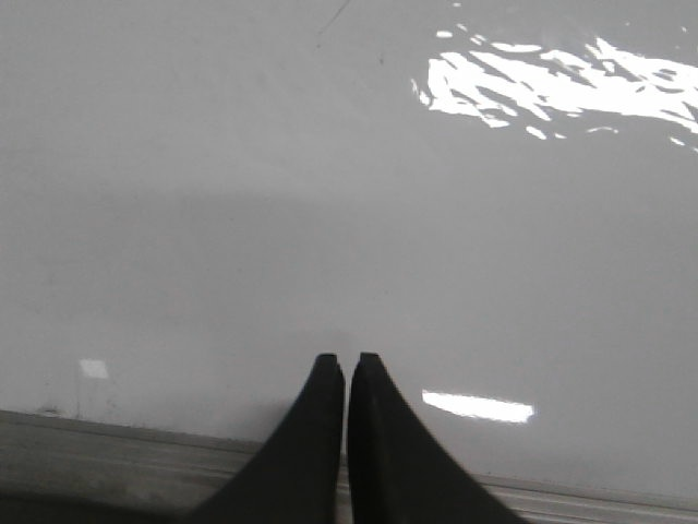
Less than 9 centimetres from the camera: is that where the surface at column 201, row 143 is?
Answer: no
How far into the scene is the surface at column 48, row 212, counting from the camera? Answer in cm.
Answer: 16.9 centimetres
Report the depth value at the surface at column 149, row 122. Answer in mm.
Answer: 173 millimetres
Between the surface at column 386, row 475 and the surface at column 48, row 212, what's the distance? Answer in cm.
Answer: 14.5 centimetres
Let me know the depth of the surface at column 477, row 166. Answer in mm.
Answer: 169 millimetres
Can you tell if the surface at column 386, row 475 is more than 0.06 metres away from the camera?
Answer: yes
